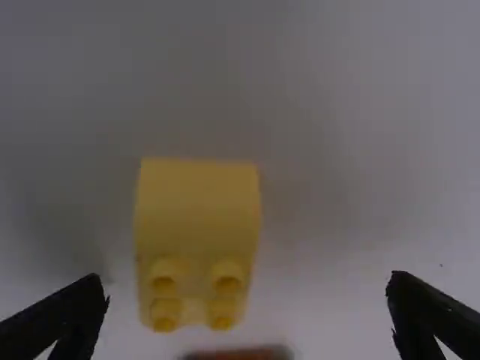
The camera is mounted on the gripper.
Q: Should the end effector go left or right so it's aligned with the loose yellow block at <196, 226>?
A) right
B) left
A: B)
